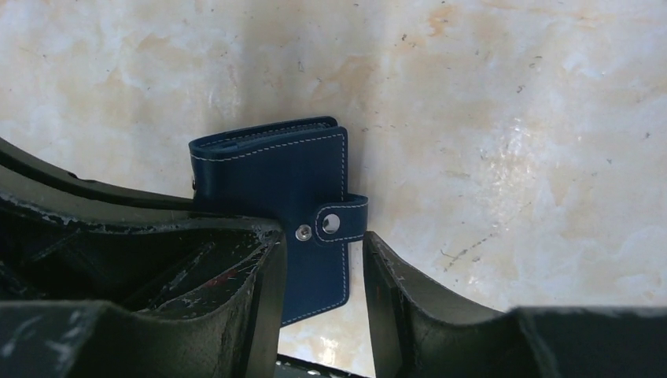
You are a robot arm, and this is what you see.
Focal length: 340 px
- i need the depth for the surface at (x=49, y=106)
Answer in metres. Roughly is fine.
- approximately 0.21 metres
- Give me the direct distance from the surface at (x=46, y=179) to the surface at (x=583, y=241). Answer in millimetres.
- approximately 230 millimetres
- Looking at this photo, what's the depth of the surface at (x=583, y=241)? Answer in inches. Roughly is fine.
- approximately 7 inches
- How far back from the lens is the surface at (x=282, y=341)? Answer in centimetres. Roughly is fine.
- approximately 22 centimetres
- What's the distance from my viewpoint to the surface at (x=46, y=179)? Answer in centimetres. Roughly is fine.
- approximately 11 centimetres
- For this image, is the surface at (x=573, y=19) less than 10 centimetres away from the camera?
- no
